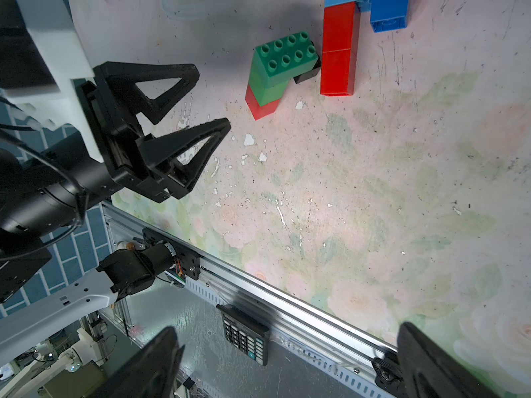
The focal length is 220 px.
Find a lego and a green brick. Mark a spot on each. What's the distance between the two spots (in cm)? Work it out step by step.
Lego: at (390, 13), depth ≈ 21.2 cm
Green brick: at (286, 57), depth ≈ 23.7 cm
Offset in the image plane ≈ 10.0 cm
Depth offset = 23.7 − 21.2 = 2.5 cm
Distance = √(offset in the image plane² + depth offset²) = √(10.0² + 2.5²) = 10.3 cm
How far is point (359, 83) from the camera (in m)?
0.27
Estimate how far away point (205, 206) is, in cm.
46.3
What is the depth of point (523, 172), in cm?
22.3
